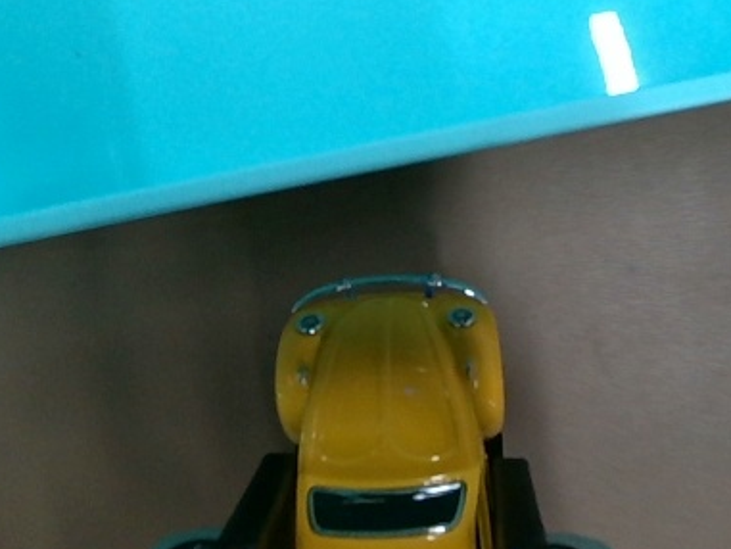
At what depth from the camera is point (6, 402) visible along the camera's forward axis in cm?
22.7

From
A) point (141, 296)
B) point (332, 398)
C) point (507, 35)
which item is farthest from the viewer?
point (141, 296)

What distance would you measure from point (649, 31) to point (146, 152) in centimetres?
14.1

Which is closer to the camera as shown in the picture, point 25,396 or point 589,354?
point 589,354

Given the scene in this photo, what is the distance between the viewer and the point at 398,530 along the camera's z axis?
0.430ft

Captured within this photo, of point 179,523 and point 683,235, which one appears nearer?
point 683,235

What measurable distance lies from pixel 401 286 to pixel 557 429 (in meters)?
0.067

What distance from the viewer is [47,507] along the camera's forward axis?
0.228 m

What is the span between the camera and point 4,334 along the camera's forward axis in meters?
0.225

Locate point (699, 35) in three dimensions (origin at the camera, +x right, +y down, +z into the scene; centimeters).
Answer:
(9.0, -6.4, 18.8)

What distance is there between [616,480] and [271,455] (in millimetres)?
99

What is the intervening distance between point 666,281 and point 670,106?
0.110 m

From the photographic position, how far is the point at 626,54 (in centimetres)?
19.1

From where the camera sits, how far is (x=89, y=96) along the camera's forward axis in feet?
0.691

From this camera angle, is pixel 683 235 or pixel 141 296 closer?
pixel 683 235

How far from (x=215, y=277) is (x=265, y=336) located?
0.85 inches

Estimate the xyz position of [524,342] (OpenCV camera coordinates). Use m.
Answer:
(0.044, 0.019, 0.204)

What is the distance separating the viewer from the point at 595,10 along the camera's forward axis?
0.626 ft

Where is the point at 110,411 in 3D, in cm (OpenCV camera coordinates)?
(-7.2, 3.8, 22.2)

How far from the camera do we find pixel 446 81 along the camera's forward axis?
0.648ft

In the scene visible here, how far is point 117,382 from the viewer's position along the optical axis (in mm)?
221

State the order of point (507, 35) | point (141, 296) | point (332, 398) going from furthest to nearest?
point (141, 296) → point (507, 35) → point (332, 398)

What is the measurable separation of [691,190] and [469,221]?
0.201 ft
